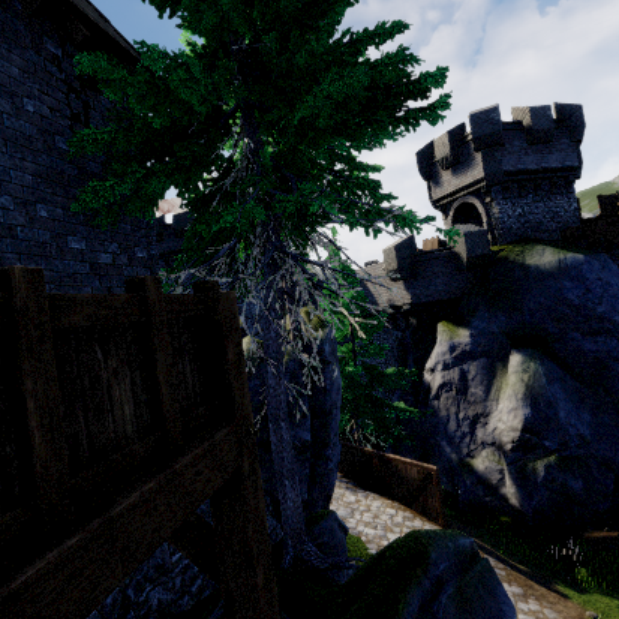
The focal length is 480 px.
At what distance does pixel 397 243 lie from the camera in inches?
975

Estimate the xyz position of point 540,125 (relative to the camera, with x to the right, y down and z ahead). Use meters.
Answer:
(11.54, -9.27, 24.56)

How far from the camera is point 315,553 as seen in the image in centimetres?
613

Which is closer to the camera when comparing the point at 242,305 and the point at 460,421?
the point at 460,421

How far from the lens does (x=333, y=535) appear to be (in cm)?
669

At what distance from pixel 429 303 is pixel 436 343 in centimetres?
266

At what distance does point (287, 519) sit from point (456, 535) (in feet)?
6.68

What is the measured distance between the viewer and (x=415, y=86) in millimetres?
5542

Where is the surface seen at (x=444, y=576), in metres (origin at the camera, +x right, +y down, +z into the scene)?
(1.35, 2.69, 5.01)

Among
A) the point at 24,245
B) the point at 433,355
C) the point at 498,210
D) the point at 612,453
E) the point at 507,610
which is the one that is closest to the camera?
the point at 507,610

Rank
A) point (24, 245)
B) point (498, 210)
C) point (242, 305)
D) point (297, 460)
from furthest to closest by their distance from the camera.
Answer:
point (242, 305), point (498, 210), point (297, 460), point (24, 245)

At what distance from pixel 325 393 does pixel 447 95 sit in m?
6.85

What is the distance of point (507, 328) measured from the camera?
21818 millimetres

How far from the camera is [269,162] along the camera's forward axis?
613 centimetres

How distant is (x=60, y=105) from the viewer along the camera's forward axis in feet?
23.3

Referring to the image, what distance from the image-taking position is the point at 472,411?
69.2ft

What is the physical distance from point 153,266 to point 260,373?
3.23 metres

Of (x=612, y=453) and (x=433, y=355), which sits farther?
(x=433, y=355)

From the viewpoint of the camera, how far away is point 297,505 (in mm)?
6224

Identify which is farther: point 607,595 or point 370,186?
point 607,595

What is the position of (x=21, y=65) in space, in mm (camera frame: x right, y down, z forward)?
(-4024, -3415, 6391)

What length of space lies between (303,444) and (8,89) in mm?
7802

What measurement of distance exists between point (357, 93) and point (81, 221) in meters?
4.59
